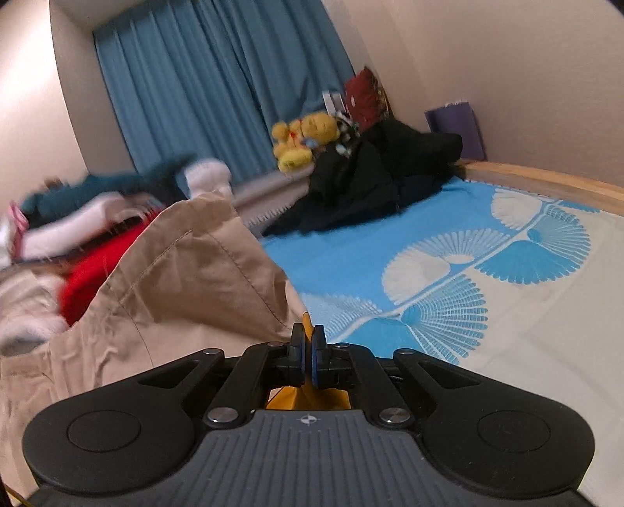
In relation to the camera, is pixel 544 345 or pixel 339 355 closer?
pixel 339 355

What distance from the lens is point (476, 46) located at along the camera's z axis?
76.9cm

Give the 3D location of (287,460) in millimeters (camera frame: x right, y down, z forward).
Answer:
(-4, 36, 43)

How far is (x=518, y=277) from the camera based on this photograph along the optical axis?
374 millimetres

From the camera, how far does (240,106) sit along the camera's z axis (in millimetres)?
1739

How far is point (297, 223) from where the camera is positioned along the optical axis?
100.3cm

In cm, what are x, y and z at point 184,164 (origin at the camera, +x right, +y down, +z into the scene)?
(-40.3, -31.1, 83.1)

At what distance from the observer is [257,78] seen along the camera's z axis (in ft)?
5.581

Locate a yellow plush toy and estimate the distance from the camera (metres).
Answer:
(304, 136), 1.361 metres

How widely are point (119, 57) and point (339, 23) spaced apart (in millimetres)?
1548

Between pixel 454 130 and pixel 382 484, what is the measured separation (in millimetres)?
1339

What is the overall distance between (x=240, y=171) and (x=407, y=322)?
5.777 feet

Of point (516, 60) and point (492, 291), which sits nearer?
point (492, 291)

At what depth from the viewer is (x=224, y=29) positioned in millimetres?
1502

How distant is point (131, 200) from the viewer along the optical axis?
0.874 metres

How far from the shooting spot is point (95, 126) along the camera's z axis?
1.177 metres

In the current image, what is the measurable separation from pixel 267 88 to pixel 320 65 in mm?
420

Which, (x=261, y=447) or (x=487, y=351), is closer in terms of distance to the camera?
(x=261, y=447)
